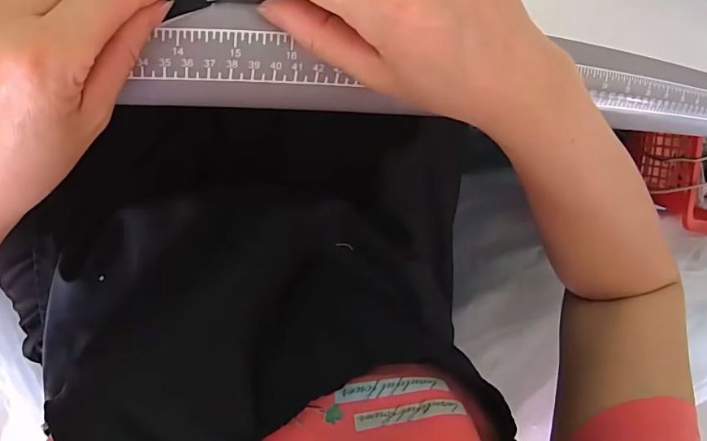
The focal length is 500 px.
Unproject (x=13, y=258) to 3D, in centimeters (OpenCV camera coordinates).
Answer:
(-31.4, 4.6, 39.1)

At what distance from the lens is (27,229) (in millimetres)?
381

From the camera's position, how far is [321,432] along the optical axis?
24.0cm

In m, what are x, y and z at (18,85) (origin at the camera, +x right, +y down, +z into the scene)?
(-0.105, -0.042, 0.128)

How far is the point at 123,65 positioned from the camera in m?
0.170

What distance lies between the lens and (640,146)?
656mm

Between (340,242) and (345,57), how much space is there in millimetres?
215

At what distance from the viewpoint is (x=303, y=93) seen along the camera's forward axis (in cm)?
24.5

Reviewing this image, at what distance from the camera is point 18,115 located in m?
0.134

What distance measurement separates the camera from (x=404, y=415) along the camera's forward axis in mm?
246

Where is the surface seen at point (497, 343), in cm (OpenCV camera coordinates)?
(16.1, 13.4, 51.7)

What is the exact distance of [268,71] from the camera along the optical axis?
21.7 centimetres

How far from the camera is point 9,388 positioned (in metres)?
0.399
